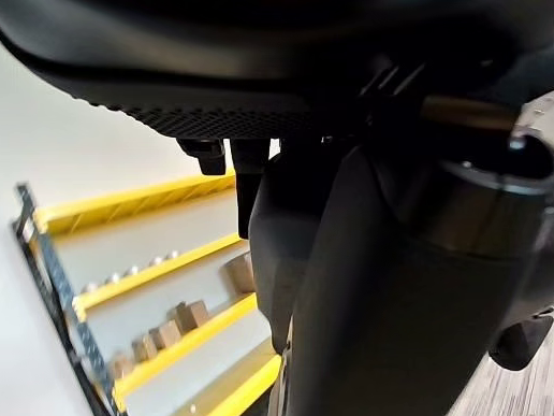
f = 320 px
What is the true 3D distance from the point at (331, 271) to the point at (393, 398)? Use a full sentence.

Taking depth into account, the point at (331, 271) and the point at (393, 398) are 2.8 cm apart.

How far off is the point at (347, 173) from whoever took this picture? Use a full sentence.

Measured from the camera, the point at (347, 173) is 6.1 cm away.

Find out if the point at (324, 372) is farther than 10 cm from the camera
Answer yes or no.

No

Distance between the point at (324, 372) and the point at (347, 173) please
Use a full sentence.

The Euclidean distance from the point at (324, 372) to the point at (347, 173) measures 4.2 cm.

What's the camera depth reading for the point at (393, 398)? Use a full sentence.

Looking through the camera, the point at (393, 398) is about 6.7 cm away.

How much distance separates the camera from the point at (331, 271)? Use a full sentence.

From the viewpoint of this photo, the point at (331, 271) is 6.7 cm away.

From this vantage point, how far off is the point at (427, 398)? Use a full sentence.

The estimated depth of the point at (427, 398) from the camera is 6.6 cm.

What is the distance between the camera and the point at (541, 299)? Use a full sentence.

By my estimate, the point at (541, 299) is 8.6 cm from the camera.

